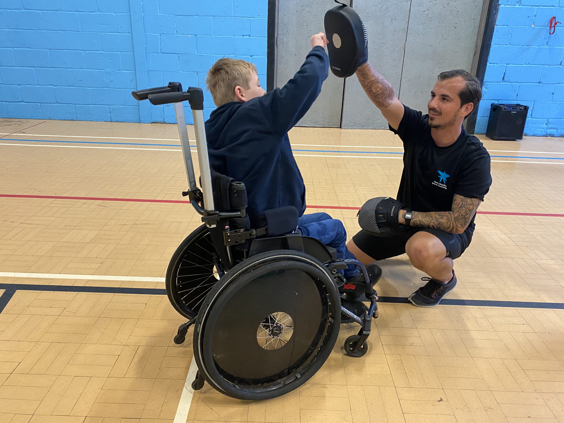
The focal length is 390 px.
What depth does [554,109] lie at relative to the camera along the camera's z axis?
560 cm

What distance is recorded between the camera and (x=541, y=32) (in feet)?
17.2

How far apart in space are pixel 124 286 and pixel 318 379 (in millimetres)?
1130

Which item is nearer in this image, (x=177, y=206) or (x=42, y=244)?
(x=42, y=244)

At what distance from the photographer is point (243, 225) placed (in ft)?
4.29

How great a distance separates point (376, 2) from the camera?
532 centimetres

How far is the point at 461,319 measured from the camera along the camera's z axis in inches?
74.1

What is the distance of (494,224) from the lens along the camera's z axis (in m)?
2.88

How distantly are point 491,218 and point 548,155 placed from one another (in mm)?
2571

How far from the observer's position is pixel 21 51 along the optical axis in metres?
5.22

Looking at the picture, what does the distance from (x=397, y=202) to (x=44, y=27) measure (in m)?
5.46

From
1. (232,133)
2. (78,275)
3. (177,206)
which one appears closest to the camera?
(232,133)

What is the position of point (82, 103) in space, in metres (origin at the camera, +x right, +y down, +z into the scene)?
(-2.80, -1.52, 5.49)

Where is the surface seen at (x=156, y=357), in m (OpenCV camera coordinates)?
(-0.51, 0.59, 1.59)

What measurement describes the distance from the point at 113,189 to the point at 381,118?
409 cm

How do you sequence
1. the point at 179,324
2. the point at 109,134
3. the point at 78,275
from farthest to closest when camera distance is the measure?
the point at 109,134
the point at 78,275
the point at 179,324

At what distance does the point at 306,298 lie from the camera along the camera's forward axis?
1.37m

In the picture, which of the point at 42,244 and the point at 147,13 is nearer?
the point at 42,244

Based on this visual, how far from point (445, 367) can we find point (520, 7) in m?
5.48

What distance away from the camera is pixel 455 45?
5520 mm

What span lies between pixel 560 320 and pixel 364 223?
40.9 inches

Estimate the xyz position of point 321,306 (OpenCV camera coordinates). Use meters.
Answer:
(0.15, 0.34, 1.42)

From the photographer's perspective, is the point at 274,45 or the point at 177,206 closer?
the point at 177,206
